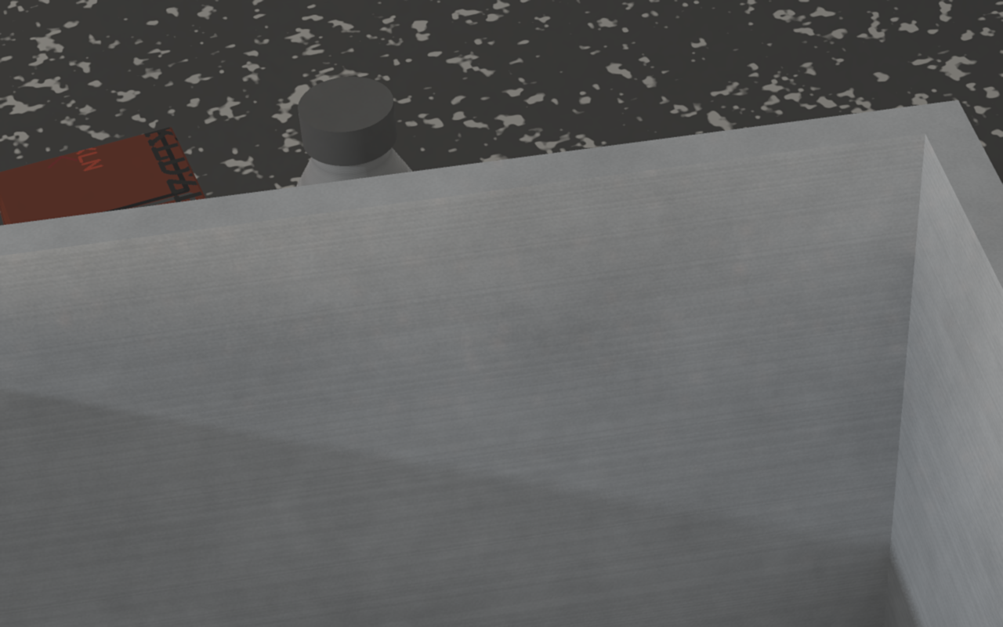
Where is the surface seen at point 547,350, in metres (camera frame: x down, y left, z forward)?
(0.011, -0.014, 0.650)

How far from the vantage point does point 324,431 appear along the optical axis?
658 mm

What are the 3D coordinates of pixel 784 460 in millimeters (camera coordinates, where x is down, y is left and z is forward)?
(46, -89, 694)

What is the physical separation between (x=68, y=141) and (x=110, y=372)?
0.408 m

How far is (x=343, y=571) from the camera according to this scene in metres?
0.698

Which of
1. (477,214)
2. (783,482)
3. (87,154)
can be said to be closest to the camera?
(477,214)

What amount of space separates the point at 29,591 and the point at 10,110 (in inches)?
16.13

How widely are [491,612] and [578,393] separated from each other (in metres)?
0.097

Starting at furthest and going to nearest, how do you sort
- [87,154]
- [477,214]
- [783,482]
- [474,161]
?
[474,161]
[87,154]
[783,482]
[477,214]

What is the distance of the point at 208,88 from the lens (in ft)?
3.428

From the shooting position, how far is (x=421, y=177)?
61.6 centimetres

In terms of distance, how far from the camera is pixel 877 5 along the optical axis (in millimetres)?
1067

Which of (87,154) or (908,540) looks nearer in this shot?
(908,540)

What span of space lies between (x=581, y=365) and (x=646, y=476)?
0.054 m

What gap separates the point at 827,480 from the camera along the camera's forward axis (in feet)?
2.306

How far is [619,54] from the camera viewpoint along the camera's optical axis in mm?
1047

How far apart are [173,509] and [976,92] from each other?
490mm

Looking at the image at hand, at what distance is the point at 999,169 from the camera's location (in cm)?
96.3

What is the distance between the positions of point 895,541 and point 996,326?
0.160 metres

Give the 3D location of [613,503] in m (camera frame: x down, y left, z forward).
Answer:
(0.060, -0.035, 0.696)

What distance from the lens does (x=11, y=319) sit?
24.19 inches
